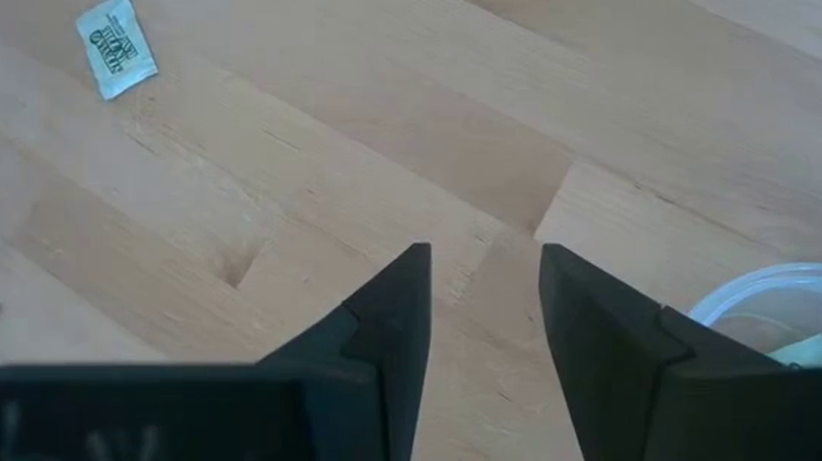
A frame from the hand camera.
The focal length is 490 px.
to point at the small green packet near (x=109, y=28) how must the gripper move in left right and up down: left 8.2 inches; up 1.9 inches
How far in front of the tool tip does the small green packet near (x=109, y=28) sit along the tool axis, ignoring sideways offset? 8.0 inches
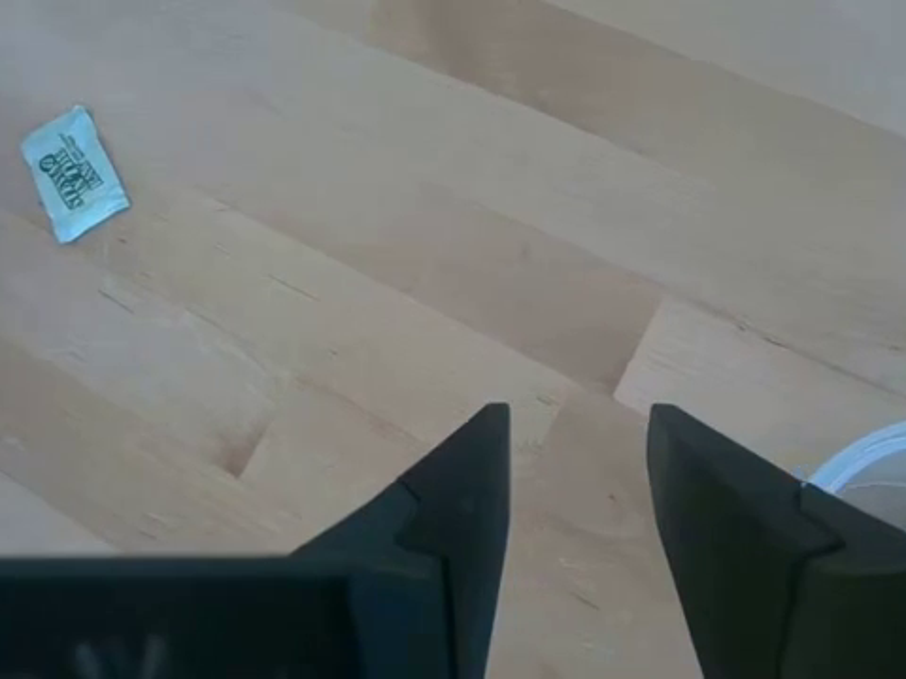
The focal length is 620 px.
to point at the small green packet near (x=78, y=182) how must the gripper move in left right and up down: left 8.5 inches; up 1.0 inches
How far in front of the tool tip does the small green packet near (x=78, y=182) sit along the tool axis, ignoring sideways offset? 7.3 inches
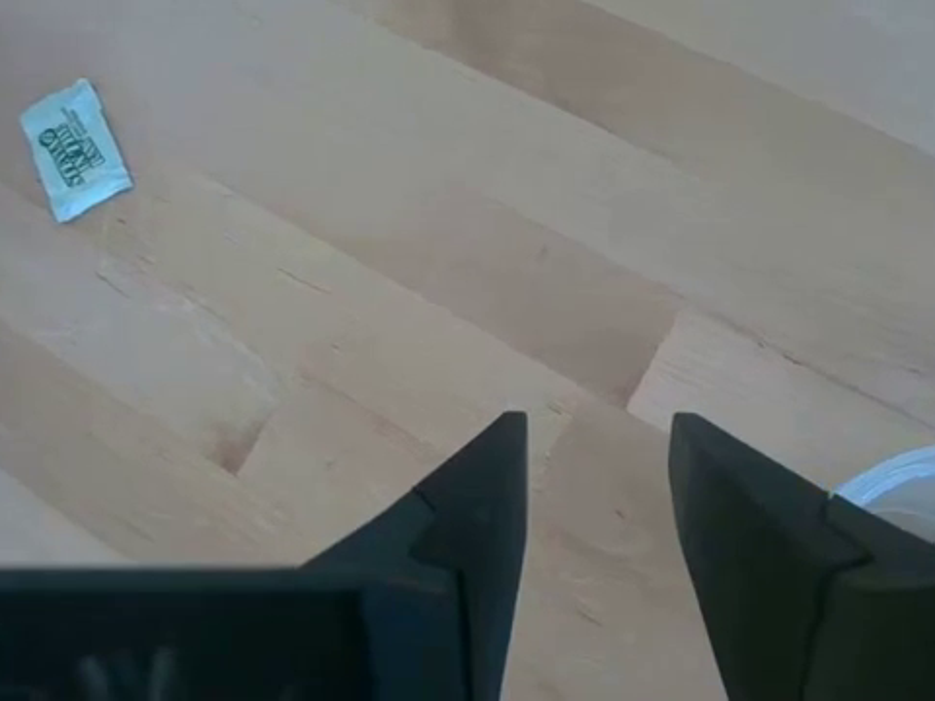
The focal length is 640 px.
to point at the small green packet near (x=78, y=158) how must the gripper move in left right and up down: left 8.4 inches; up 1.5 inches
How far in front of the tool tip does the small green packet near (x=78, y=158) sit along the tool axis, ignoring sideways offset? 7.4 inches
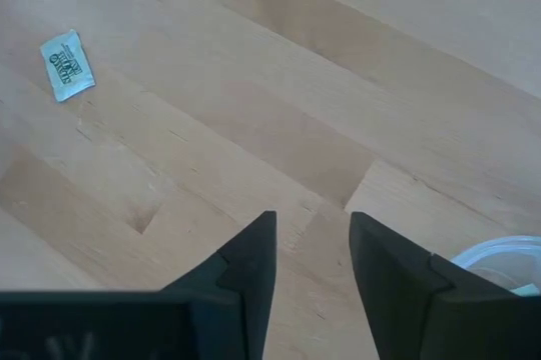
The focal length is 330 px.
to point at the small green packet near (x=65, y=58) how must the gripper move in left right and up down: left 7.9 inches; up 2.2 inches
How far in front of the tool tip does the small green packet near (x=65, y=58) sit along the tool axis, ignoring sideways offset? 7.9 inches
